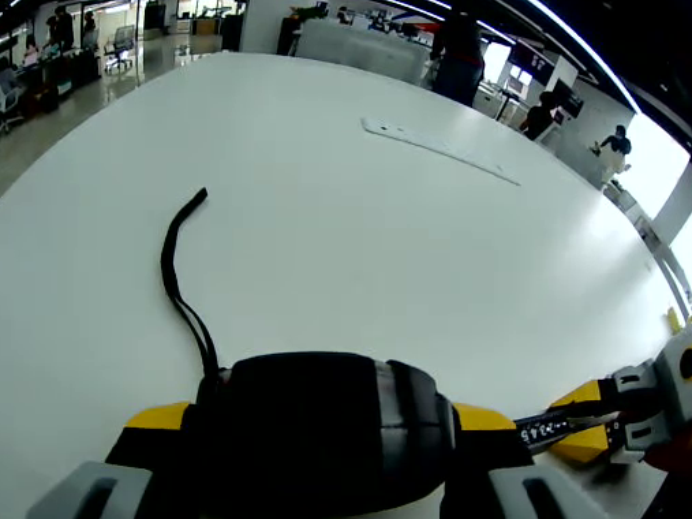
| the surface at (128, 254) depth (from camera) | 15.7 centimetres |
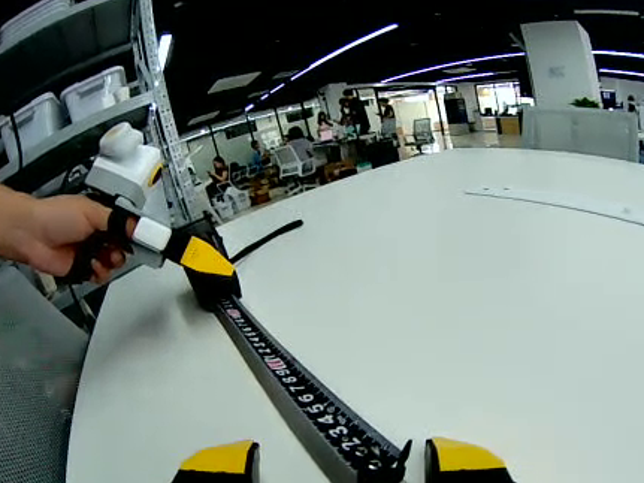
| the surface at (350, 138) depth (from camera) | 530.0 centimetres |
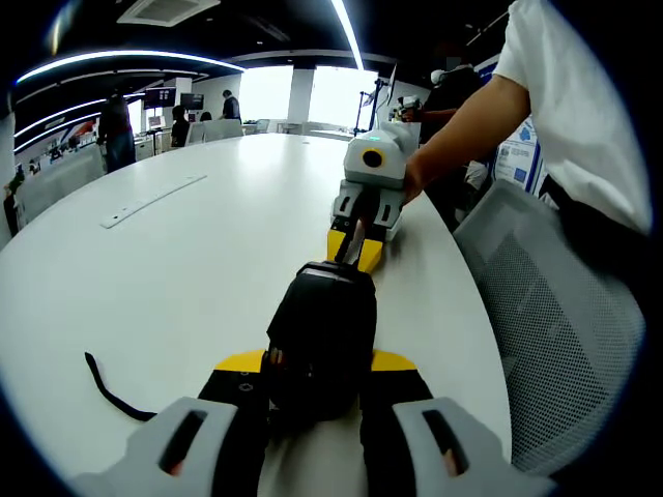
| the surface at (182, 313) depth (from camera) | 15.5 centimetres |
